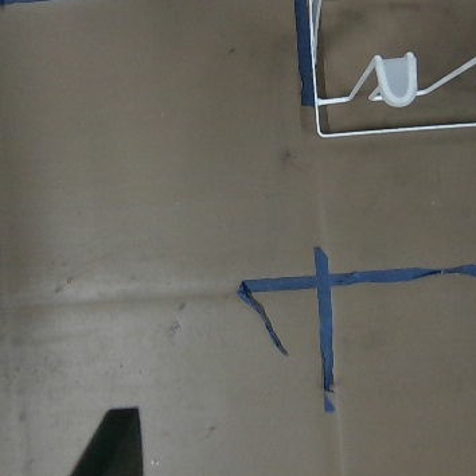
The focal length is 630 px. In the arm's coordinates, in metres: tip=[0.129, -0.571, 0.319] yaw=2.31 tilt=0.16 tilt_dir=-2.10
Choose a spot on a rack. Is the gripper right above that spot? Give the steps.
Rack: pixel (397, 80)
Where the gripper would land: (321, 286)
Error right in the image ≈ 0.040 m
Error up in the image ≈ 0.121 m
Image right, in the arm's axes = (cos(yaw), sin(yaw)) = (cos(2.31), sin(2.31)) = (-0.674, 0.739)
Image up, in the arm's axes = (-sin(yaw), cos(yaw)) = (-0.739, -0.674)
Move = error right · image right + error up · image up = 0.040 · (-0.674, 0.739) + 0.121 · (-0.739, -0.674) = (-0.116, -0.052) m
Goal = tip + move = (0.129, -0.571) + (-0.116, -0.052) = (0.013, -0.623) m
Distance to move = √((-0.116)² + (-0.052)²) = 0.127 m
Lined up (within 0.02 m)? 0.127 ≥ 0.02, so no
